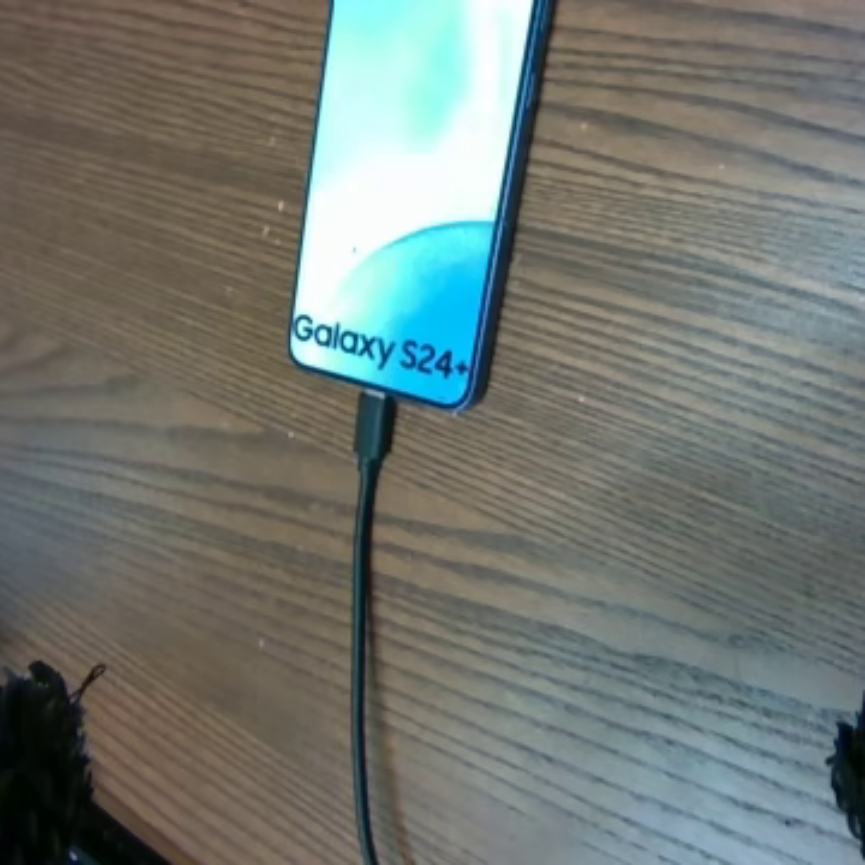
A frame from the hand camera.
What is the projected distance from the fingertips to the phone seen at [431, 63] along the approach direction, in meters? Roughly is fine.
0.18

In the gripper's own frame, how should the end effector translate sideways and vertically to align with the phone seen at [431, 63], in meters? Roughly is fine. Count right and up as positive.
-0.02, 0.07

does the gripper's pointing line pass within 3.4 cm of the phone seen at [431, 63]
No.

